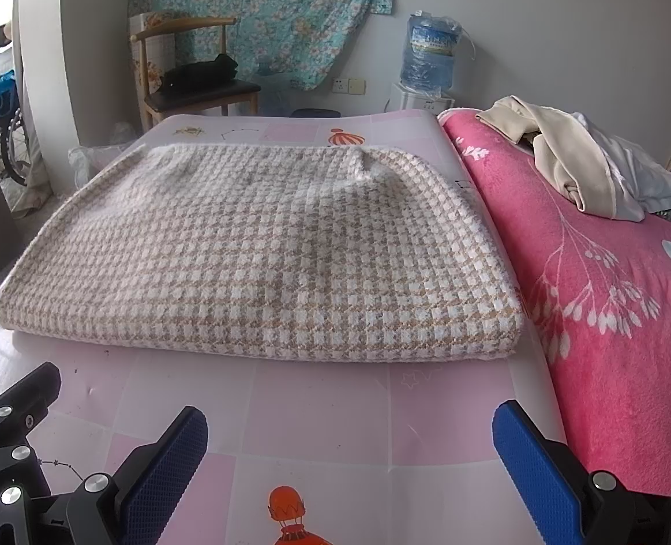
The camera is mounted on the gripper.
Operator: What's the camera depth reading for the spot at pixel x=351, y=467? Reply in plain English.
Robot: The z-distance from the camera to the spot at pixel x=351, y=467 is 20cm.
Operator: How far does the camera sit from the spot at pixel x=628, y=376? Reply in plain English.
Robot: Along the camera's viewing axis, the spot at pixel x=628, y=376 is 21cm out.
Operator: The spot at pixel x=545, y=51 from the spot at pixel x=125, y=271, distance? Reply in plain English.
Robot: Straight-line distance, the spot at pixel x=545, y=51 to the spot at pixel x=125, y=271: 215cm.
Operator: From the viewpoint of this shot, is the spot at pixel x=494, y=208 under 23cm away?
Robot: nope
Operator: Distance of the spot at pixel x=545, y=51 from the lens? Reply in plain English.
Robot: From where the picture was taken, the spot at pixel x=545, y=51 is about 143cm away.
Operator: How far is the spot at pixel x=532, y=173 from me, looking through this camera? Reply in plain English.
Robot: In this image, the depth of the spot at pixel x=532, y=173 is roughly 46cm.
